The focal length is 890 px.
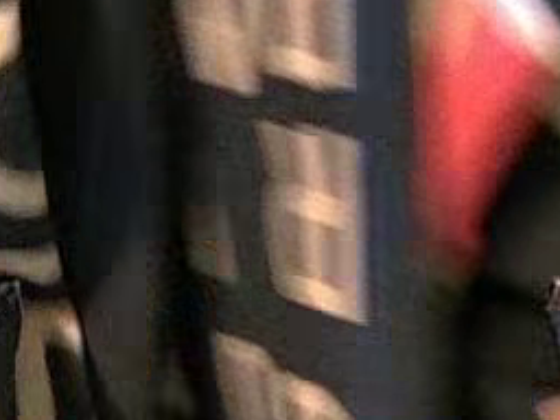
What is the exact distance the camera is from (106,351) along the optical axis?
0.13 metres

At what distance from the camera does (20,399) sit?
11.3cm

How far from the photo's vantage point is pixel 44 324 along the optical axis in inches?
4.67

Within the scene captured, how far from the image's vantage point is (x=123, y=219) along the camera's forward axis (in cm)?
12.1

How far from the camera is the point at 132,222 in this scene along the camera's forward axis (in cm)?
12.1

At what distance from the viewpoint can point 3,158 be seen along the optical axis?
10.2 centimetres

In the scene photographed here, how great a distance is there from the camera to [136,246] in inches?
4.86

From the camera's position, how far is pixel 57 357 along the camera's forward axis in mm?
121
